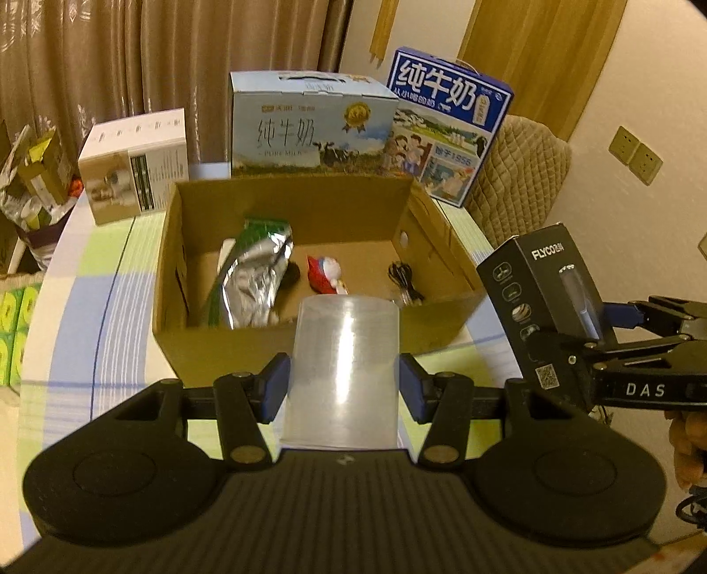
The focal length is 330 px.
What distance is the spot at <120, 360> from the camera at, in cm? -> Estimated at 32.5 cm.
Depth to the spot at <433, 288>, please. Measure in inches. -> The camera is 17.6 in from the spot at <433, 288>.
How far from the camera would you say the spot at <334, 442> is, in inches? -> The depth is 4.4 in.
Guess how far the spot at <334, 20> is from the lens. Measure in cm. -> Depth: 101.9 cm.
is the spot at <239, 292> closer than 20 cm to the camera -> No.
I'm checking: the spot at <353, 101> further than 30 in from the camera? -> No.
